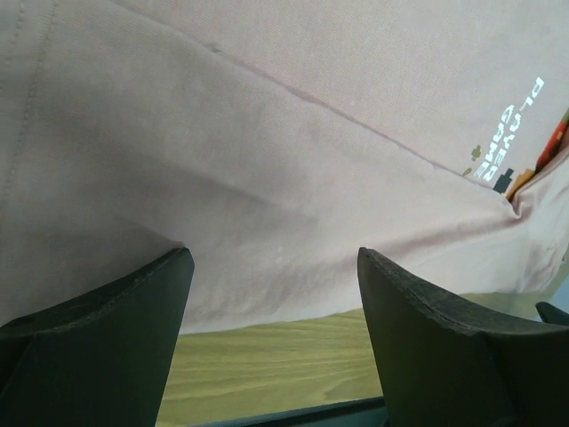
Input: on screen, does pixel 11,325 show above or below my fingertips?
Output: Below
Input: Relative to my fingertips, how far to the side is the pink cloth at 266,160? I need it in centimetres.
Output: Left: 0.3 centimeters
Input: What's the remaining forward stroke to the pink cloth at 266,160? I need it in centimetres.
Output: 3.4 centimeters
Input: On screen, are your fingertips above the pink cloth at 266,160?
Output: No
